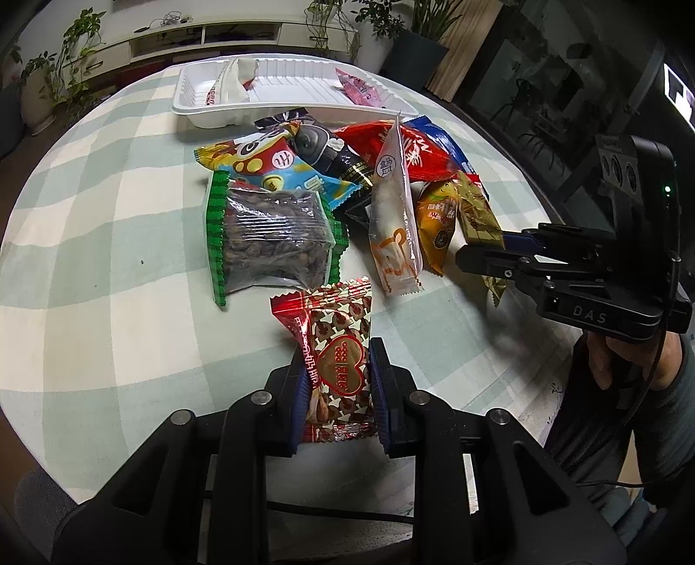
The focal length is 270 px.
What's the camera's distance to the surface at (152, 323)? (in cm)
about 11.4 centimetres
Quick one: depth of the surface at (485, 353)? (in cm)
about 15.7 centimetres
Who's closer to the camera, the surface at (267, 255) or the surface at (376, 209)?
the surface at (267, 255)
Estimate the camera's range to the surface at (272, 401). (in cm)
about 7.4 centimetres
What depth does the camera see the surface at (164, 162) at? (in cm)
about 16.9 centimetres
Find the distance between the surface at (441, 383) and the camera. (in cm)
about 13.8 centimetres
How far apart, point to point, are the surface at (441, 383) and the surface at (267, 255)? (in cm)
about 11.7 centimetres
